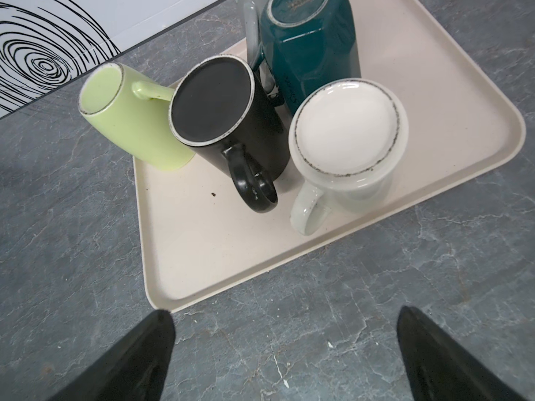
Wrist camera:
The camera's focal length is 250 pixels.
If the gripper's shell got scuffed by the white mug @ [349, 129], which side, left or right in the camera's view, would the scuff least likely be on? Left
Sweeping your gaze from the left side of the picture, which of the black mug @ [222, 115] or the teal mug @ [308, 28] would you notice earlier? The black mug
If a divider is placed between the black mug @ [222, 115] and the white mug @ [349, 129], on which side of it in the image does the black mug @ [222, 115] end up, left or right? Left
